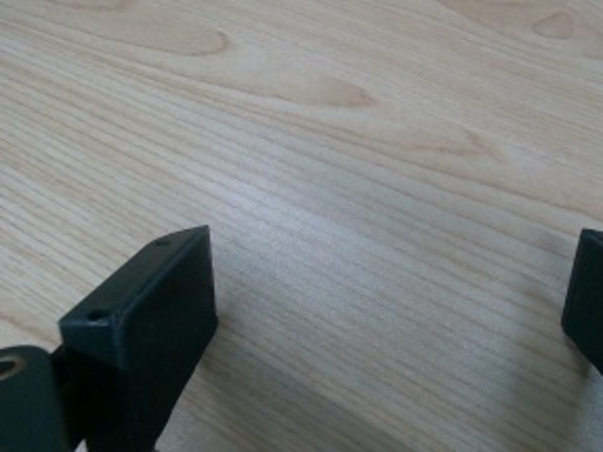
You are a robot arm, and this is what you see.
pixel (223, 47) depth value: 14.8 centimeters.
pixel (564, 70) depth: 13.2 centimeters.
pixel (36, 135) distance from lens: 13.7 centimeters.
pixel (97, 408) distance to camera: 6.6 centimeters.
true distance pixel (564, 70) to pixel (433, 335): 9.4 centimeters.
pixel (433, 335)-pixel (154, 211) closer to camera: Pixel (433, 335).
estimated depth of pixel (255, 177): 12.3 centimeters.
